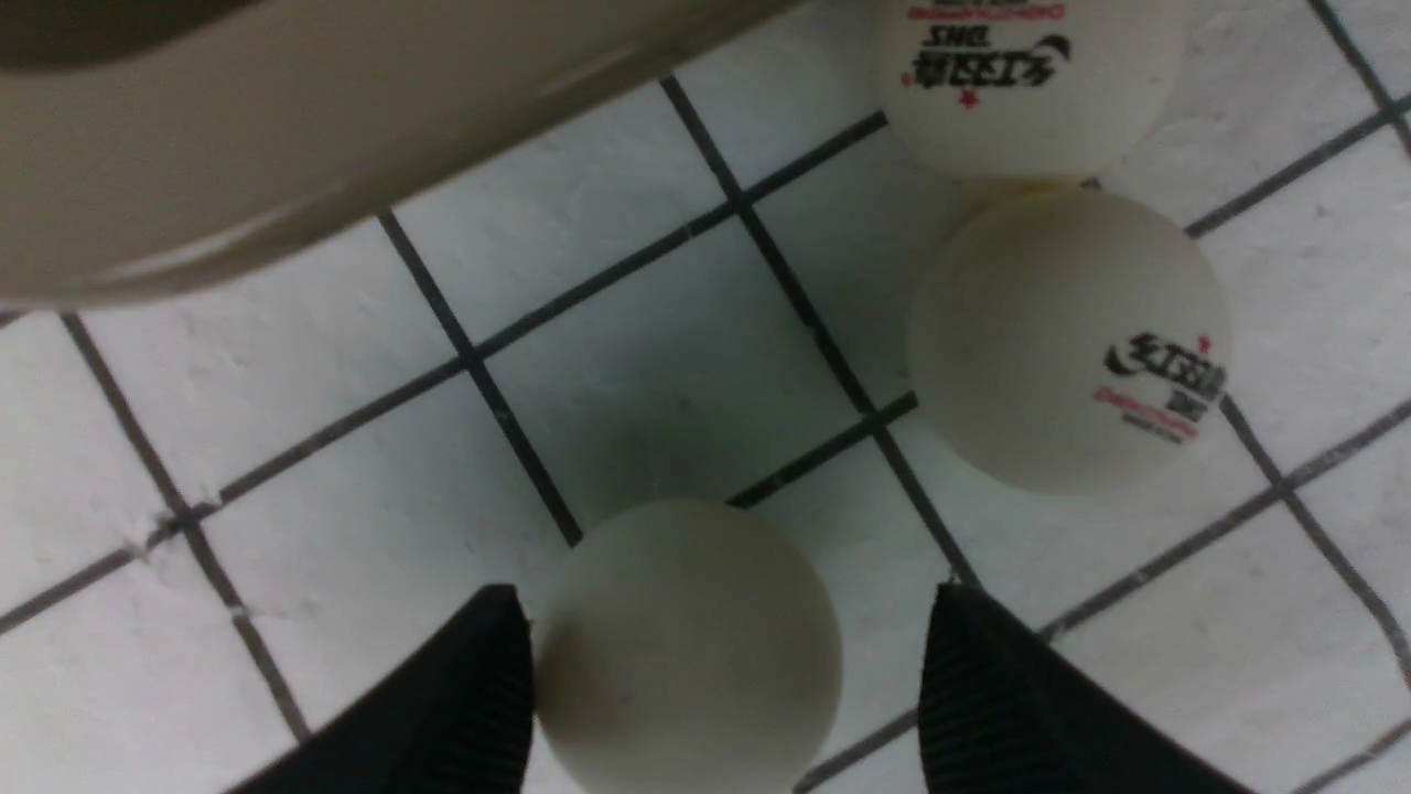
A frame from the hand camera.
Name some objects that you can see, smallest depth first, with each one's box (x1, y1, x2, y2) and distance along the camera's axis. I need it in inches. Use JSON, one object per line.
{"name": "beige plastic object", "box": [0, 0, 795, 305], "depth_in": 2.4}
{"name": "white ping pong ball", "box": [535, 502, 841, 794], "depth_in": 4.3}
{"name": "white ping pong ball", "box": [907, 189, 1232, 493], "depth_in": 4.5}
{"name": "white ping pong ball", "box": [879, 0, 1188, 181], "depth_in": 4.7}

